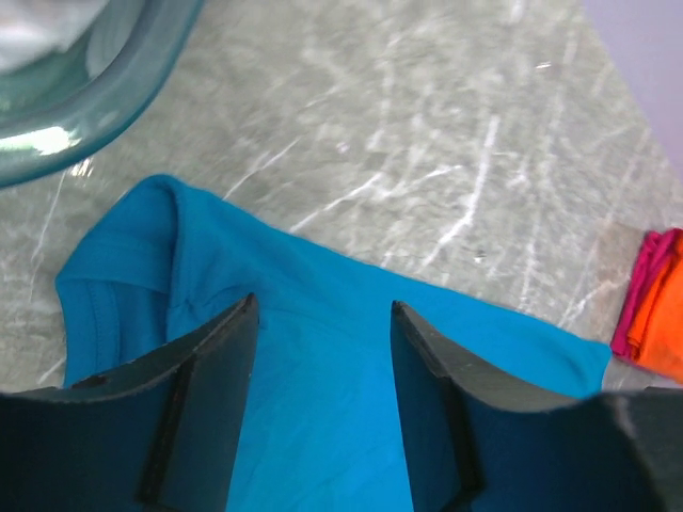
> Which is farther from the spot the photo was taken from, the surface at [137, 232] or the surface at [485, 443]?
The surface at [137, 232] is the farther one.
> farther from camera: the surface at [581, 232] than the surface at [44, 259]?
yes
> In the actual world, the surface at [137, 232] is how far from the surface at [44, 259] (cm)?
Looks like 4.1 cm.
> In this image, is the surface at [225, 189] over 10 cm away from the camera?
yes
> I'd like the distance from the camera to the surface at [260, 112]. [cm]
24.0 cm or so.
